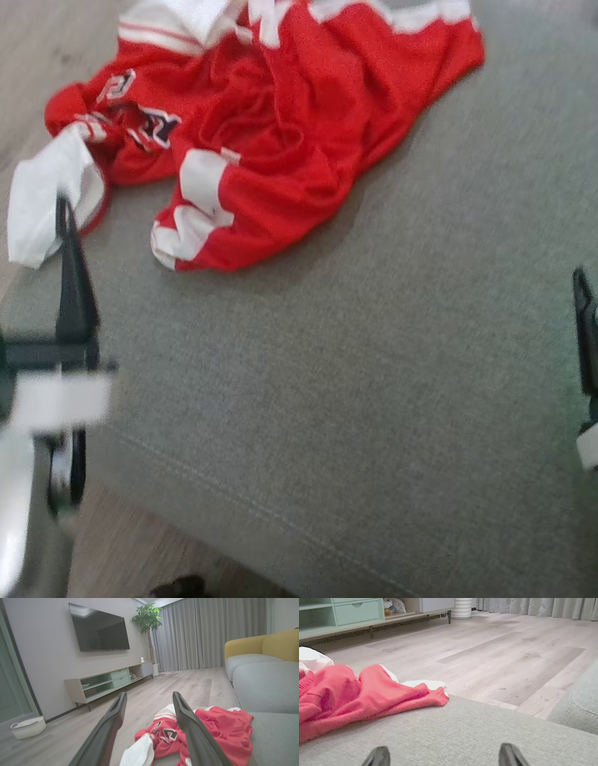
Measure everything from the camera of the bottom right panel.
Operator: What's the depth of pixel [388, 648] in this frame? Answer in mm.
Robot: approximately 2199 millimetres
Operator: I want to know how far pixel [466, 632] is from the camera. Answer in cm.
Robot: approximately 273.7 centimetres
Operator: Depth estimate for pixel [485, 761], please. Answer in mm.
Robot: approximately 234 millimetres
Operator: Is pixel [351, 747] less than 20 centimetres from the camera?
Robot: no
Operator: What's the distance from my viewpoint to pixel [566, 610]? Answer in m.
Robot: approximately 3.443 metres
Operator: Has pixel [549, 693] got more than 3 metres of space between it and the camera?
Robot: no
